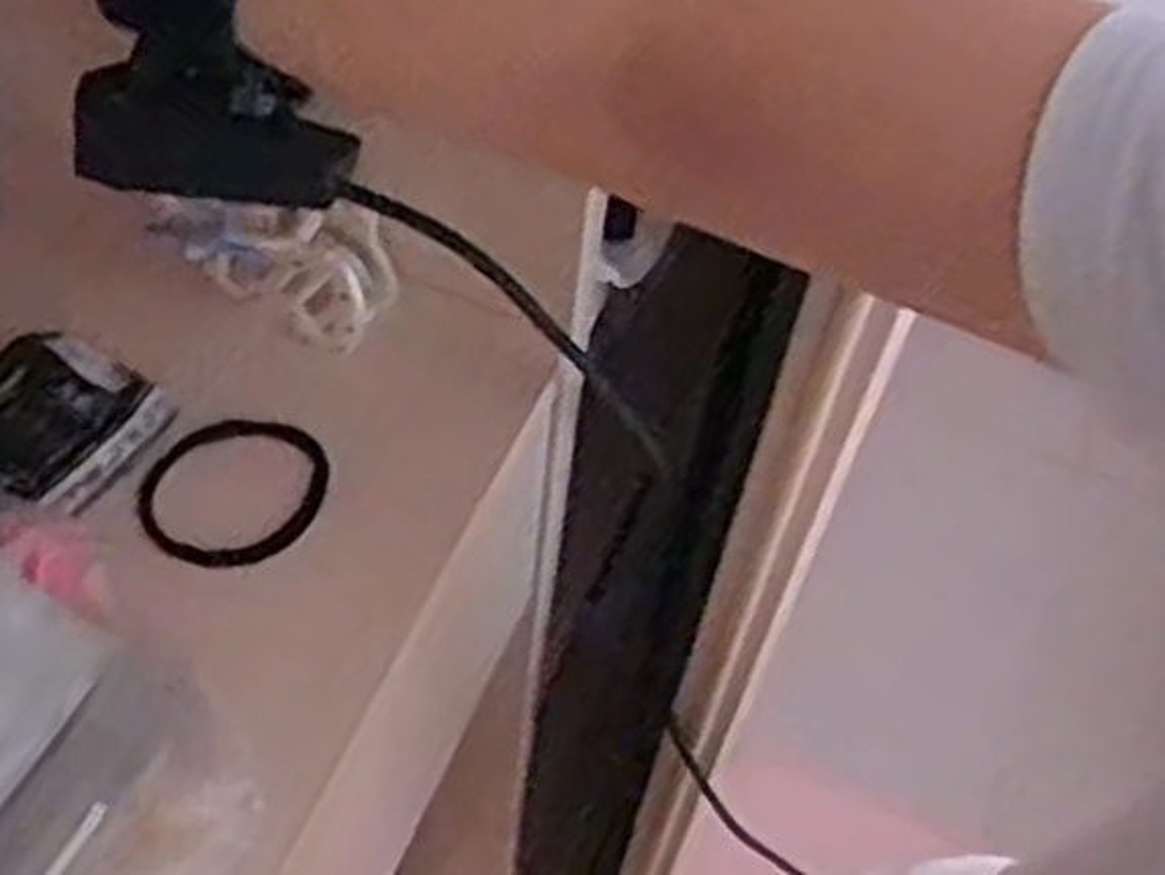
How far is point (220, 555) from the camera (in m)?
0.44
